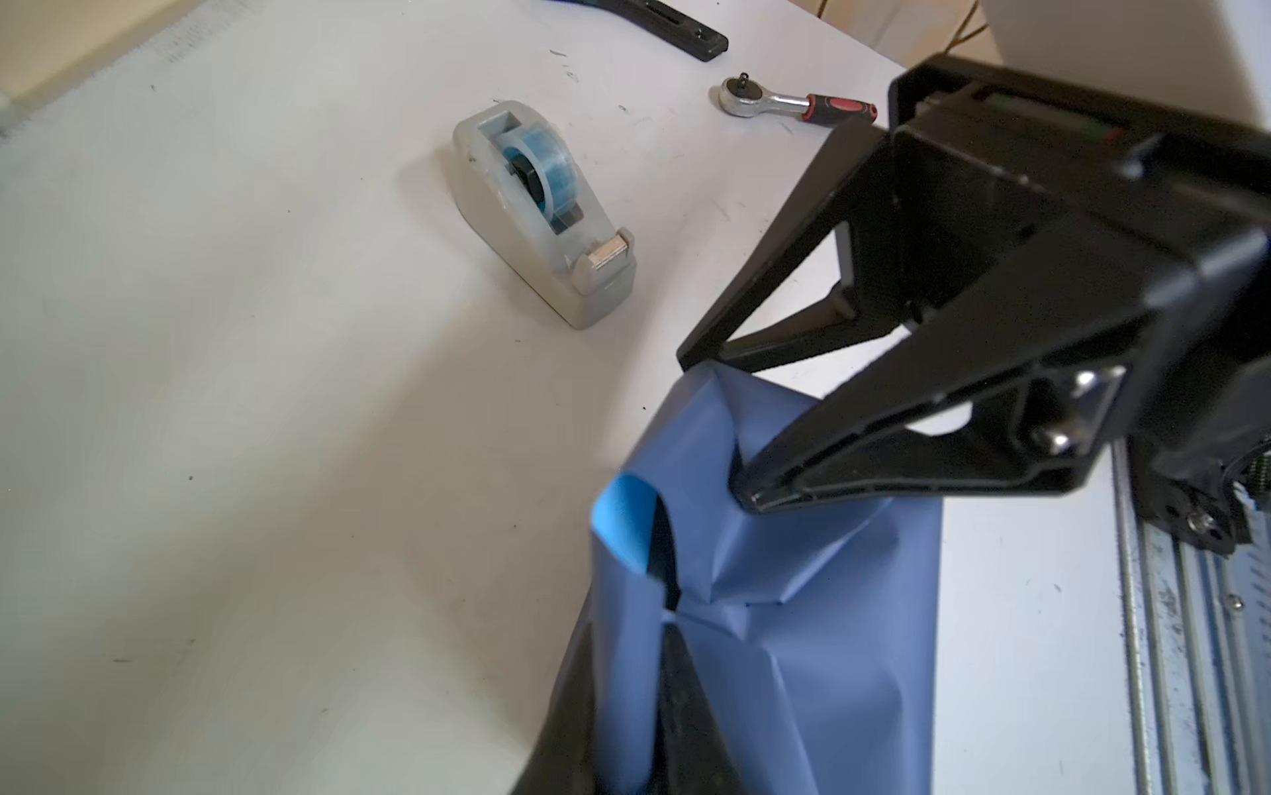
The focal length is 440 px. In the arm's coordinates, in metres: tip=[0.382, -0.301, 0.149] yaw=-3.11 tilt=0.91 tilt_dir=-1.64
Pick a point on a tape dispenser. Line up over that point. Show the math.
Tape dispenser: pixel (537, 214)
Spot straight below the gripper: (631, 652)
Error right in the image: about -0.040 m
Error up in the image: about 0.193 m
Image right, in the arm's axes = (cos(yaw), sin(yaw)) = (cos(-3.11), sin(-3.11)) = (-1.000, -0.032)
Image up, in the arm's axes = (-sin(yaw), cos(yaw)) = (0.032, -1.000)
Move = error right * image right + error up * image up = -0.040 * (-1.000, -0.032) + 0.193 * (0.032, -1.000) = (0.046, -0.192) m
Goal = tip + move = (0.382, -0.301) + (0.046, -0.192) = (0.428, -0.493) m
Distance to move = sqrt(0.046^2 + (-0.192)^2) = 0.197 m
Lined up to begin with (within 0.02 m)? 0.197 >= 0.02, so no
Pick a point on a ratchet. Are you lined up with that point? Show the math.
Ratchet: pixel (792, 103)
Spot straight below the gripper: (631, 652)
Error right in the image: about 0.155 m
Error up in the image: about 0.370 m
Image right, in the arm's axes = (cos(yaw), sin(yaw)) = (cos(-3.11), sin(-3.11)) = (-1.000, -0.032)
Image up, in the arm's axes = (-sin(yaw), cos(yaw)) = (0.032, -1.000)
Move = error right * image right + error up * image up = 0.155 * (-1.000, -0.032) + 0.370 * (0.032, -1.000) = (-0.143, -0.375) m
Goal = tip + move = (0.382, -0.301) + (-0.143, -0.375) = (0.239, -0.676) m
Distance to move = sqrt((-0.143)^2 + (-0.375)^2) = 0.401 m
Lined up (within 0.02 m)? 0.401 >= 0.02, so no
